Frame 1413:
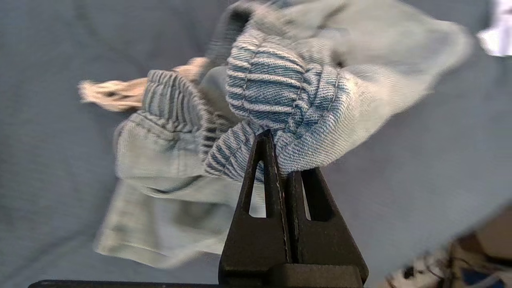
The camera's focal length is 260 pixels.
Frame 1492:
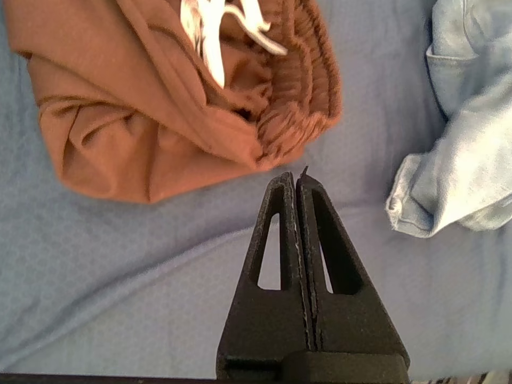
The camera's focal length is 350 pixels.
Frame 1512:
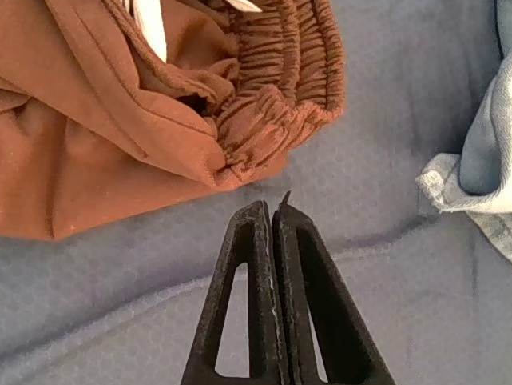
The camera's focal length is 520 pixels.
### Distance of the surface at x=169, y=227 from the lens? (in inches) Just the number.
11.6

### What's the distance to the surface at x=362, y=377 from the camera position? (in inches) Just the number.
3.3

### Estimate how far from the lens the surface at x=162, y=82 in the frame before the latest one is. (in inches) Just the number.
9.0

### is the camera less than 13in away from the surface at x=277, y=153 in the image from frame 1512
Yep

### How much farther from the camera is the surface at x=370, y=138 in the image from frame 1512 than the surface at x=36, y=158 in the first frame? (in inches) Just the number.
3.6

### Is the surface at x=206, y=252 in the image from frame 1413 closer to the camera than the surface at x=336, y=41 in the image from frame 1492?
Yep

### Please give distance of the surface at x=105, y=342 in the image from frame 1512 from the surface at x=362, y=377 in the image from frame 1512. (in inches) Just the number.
8.7

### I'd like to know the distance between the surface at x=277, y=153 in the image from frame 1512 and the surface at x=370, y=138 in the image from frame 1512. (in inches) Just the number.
4.0

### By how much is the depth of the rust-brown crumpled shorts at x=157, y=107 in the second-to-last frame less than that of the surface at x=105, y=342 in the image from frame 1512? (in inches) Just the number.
1.6

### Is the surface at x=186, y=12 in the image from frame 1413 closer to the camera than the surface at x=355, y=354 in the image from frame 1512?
Nope

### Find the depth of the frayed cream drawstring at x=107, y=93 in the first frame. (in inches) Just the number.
10.7

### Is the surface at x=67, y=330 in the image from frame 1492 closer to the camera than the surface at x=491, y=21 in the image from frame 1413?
Yep

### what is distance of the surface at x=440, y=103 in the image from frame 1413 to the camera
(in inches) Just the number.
16.9

